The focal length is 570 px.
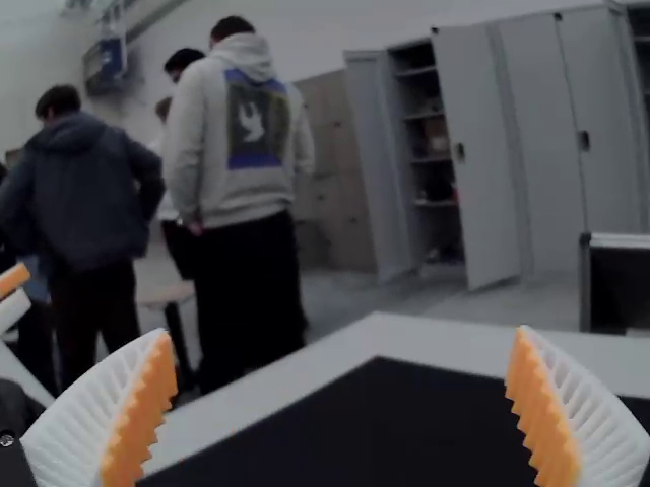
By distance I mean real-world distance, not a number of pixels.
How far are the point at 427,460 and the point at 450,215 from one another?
3.90 meters

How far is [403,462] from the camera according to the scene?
2.410 ft

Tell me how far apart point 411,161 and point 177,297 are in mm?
2259

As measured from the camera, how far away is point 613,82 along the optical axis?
112.30 inches

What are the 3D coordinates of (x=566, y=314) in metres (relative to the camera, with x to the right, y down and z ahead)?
(1.316, 0.340, 2.903)

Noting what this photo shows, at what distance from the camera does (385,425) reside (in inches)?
33.44

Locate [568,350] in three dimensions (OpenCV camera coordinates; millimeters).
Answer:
(463, 190, 1001)

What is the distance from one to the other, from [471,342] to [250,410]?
0.48 m

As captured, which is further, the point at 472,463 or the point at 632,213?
the point at 632,213

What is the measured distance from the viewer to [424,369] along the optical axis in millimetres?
1030

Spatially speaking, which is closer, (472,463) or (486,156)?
(472,463)

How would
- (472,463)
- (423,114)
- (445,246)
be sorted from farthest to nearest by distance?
(445,246)
(423,114)
(472,463)

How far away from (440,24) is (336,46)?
3.023 feet

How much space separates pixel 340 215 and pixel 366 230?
29.8 centimetres

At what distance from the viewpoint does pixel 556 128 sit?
327.5 centimetres

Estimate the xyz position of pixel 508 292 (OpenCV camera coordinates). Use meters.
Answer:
(1.149, 0.255, 3.517)

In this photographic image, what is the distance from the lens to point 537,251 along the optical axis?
365.3 cm

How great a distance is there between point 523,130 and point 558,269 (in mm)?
969

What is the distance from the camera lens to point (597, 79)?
2934 mm

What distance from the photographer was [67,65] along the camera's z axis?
450.0 centimetres

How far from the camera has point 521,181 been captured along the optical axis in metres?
3.59

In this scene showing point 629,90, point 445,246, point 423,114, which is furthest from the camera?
point 445,246

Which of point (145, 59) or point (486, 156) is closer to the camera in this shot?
point (486, 156)
